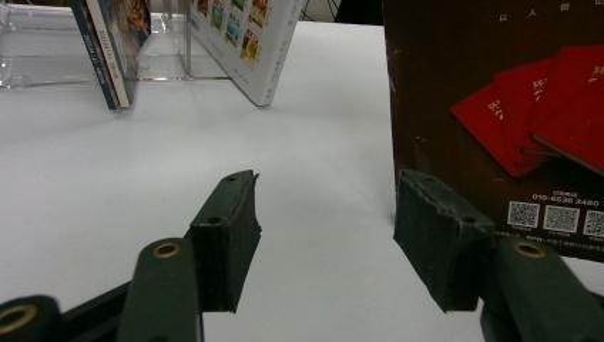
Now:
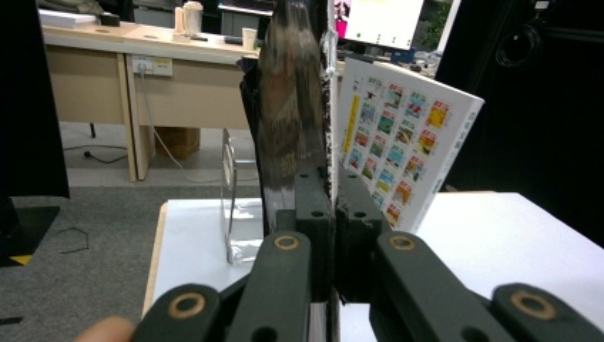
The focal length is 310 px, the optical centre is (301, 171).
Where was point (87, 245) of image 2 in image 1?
out of view
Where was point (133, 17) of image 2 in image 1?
out of view
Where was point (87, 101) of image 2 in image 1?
out of view
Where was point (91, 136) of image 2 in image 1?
out of view
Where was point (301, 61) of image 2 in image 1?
out of view
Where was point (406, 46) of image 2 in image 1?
out of view
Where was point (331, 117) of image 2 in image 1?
moved
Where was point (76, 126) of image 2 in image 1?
out of view
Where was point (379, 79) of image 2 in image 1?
out of view
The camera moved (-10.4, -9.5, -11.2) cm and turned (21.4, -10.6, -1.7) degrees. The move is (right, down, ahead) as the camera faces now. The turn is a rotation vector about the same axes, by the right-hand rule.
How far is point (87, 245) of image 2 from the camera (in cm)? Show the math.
Same point in image 1: out of view, so can't triangulate
Depth ~ 123.2 cm
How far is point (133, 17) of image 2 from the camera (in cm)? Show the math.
Same point in image 1: out of view, so can't triangulate
Depth ~ 353.1 cm
